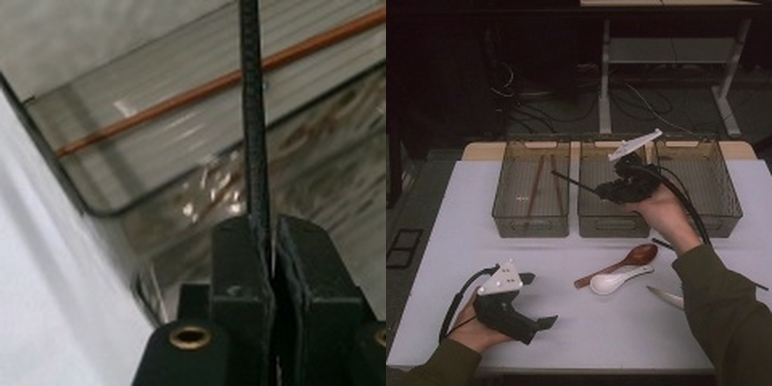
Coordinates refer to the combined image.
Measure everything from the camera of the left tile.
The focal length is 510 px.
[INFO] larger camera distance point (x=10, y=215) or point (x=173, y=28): point (x=173, y=28)
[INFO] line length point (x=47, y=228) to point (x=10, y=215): 0.9 in
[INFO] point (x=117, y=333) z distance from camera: 9.0 in
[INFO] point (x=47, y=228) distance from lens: 10.4 in
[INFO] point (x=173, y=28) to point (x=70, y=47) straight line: 2.7 in
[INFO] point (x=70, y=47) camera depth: 12.1 in
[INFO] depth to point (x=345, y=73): 11.9 in
